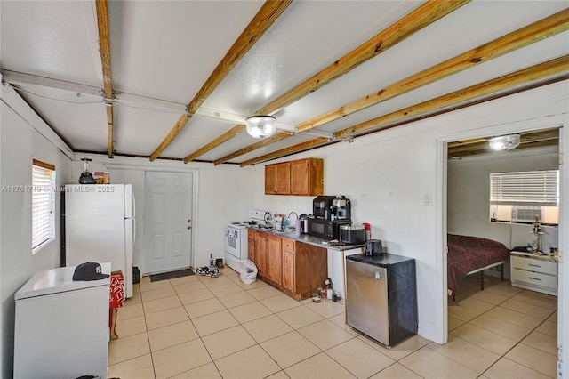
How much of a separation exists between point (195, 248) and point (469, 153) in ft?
19.5

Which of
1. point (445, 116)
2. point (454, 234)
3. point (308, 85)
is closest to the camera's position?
point (308, 85)

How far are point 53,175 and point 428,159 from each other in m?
4.54

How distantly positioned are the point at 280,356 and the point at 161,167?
4.16 meters

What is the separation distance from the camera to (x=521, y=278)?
14.1ft

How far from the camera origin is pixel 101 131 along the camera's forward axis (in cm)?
320

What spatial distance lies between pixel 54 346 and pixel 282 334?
2029 millimetres

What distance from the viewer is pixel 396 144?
3.13 m

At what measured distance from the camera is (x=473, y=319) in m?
3.24

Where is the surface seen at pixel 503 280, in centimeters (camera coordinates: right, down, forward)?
(403, 168, 468)

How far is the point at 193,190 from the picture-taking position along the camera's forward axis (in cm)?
557

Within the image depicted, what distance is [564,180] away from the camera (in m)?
1.96

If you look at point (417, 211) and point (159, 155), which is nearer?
point (417, 211)

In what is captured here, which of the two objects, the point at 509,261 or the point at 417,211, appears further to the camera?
the point at 509,261

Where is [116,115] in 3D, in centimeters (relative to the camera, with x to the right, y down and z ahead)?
(-173, -76, 262)

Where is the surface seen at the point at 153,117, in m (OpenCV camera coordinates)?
(-1.38, -0.75, 2.68)

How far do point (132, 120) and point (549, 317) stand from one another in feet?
18.5

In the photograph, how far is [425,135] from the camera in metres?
2.84

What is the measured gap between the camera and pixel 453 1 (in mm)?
1046

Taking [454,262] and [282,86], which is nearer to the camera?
[282,86]

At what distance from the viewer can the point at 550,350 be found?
2.60m

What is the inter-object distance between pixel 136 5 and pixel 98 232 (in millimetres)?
3452

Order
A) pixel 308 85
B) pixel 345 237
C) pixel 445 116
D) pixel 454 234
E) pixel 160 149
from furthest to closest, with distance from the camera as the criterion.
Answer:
pixel 454 234 → pixel 160 149 → pixel 345 237 → pixel 445 116 → pixel 308 85
